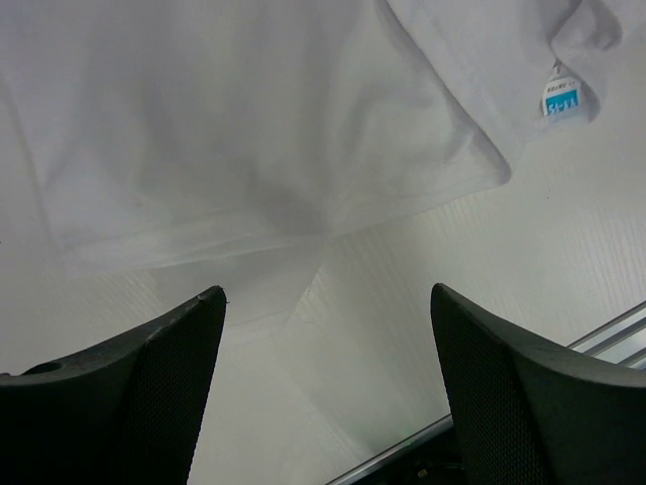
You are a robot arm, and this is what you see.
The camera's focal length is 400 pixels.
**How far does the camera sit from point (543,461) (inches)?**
2.8 inches.

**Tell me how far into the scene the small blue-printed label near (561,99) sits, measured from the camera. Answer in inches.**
9.0 inches.

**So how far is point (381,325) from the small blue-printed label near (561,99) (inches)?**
6.9 inches.

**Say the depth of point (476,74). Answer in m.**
0.215 metres.

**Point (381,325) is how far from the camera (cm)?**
26.2 centimetres.

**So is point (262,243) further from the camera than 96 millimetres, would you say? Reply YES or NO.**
YES.

